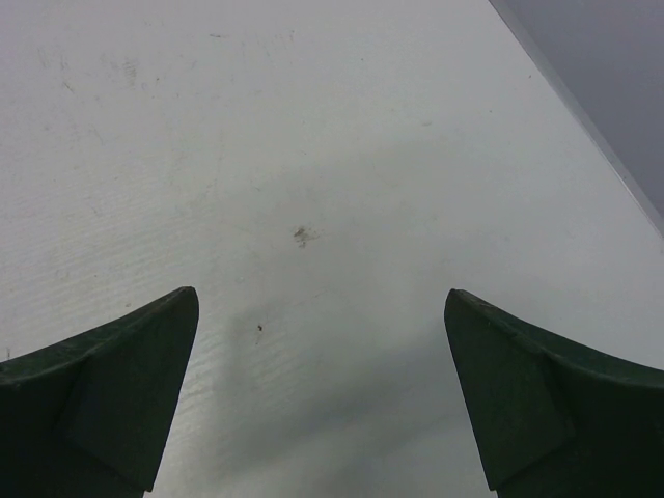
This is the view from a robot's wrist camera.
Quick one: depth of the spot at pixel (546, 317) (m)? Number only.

0.205

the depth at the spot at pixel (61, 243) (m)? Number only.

0.199

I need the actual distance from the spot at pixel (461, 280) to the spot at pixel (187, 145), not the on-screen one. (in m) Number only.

0.162

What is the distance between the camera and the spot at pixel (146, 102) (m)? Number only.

0.229

